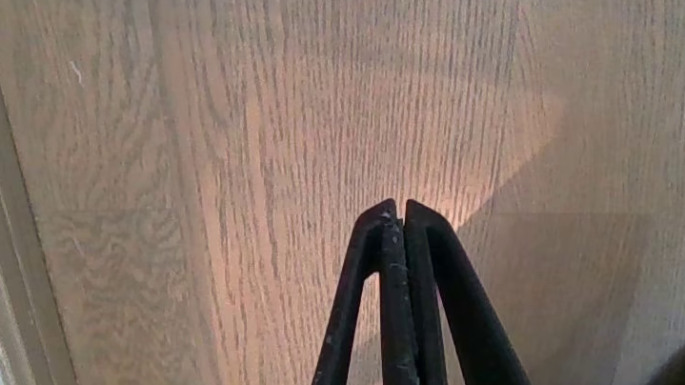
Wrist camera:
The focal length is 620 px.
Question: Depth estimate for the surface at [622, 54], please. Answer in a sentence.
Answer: Its depth is about 45.3 centimetres.

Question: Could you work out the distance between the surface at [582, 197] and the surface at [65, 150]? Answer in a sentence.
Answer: That's roughly 40.4 centimetres.

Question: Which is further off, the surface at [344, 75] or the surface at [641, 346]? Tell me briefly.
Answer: Probably the surface at [641, 346].

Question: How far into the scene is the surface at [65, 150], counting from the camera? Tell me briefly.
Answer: About 47.8 centimetres.

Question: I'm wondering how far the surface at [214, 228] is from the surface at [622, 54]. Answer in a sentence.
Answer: My estimate is 33.4 centimetres.

